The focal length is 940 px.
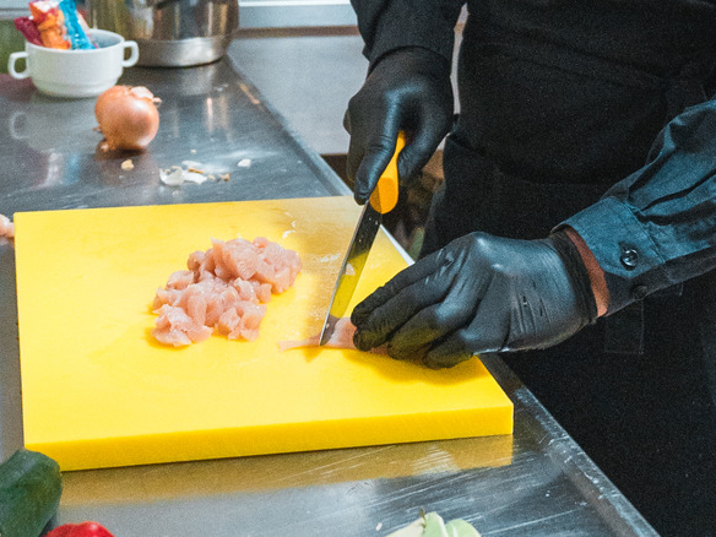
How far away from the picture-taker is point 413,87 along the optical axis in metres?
1.38

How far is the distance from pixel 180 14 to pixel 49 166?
62 centimetres

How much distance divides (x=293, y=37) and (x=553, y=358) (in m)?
1.50

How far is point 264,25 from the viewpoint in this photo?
8.66 feet

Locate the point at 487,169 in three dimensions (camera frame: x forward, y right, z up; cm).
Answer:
(152, 21, 16)

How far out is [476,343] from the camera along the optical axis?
998mm

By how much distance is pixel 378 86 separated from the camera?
4.53 ft

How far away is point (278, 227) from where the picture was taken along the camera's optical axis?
1.36 meters

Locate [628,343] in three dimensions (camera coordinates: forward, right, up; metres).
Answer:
(1.29, 0.37, -0.10)

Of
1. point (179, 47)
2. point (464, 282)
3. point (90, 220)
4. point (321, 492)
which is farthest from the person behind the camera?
point (179, 47)

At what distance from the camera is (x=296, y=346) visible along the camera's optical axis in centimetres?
105

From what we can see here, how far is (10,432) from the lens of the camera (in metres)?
0.92

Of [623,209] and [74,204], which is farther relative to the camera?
[74,204]

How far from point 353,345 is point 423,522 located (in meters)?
0.31

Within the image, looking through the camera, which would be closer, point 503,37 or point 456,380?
point 456,380

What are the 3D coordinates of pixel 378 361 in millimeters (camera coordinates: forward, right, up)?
(1040, 22, -102)

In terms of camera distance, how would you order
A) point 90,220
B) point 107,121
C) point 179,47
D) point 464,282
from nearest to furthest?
point 464,282
point 90,220
point 107,121
point 179,47

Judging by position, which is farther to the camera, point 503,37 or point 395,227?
point 395,227

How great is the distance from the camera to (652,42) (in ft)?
4.26

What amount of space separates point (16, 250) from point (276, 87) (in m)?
1.14

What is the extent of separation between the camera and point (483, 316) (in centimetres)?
101

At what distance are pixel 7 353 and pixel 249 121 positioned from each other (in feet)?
2.99

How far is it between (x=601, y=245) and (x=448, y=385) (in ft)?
0.74
